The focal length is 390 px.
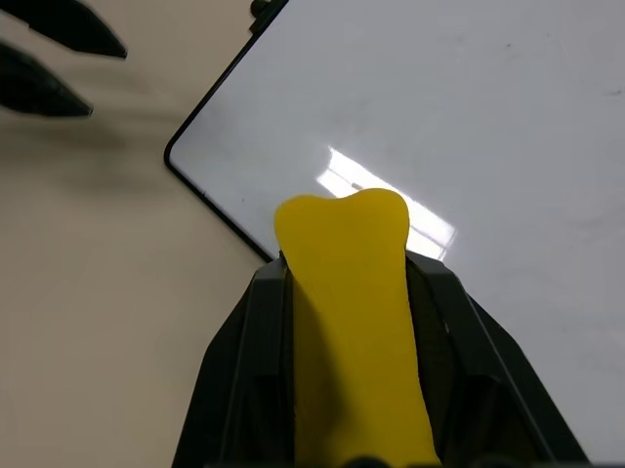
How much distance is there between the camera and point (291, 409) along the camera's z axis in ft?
0.21

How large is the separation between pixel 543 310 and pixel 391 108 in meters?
0.10

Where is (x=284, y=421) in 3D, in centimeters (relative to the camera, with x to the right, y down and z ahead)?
(-0.4, 3.1, 6.3)

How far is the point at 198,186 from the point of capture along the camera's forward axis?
187 mm

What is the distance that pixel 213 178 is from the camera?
0.18 metres

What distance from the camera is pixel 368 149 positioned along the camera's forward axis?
0.520 feet

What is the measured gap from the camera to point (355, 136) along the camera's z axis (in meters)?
0.16

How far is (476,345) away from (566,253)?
8.5 cm

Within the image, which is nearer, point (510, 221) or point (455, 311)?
point (455, 311)

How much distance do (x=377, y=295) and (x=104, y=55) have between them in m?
0.18

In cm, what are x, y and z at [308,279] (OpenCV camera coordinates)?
(0.0, 1.0, 8.8)

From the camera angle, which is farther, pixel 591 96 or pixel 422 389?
pixel 591 96

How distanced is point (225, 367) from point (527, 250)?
0.365ft

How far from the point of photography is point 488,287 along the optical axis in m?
0.13

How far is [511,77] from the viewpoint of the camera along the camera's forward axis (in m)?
0.15

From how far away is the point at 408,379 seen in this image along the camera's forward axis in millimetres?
77

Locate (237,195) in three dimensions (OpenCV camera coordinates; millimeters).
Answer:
(-32, -17, 176)

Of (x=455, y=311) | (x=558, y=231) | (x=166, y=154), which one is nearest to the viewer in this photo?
(x=455, y=311)

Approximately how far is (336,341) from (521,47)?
0.14m

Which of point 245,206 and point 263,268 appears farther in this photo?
point 245,206

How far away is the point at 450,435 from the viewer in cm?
6.6

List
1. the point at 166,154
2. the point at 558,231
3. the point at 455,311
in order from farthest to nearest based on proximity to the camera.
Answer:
the point at 166,154 → the point at 558,231 → the point at 455,311
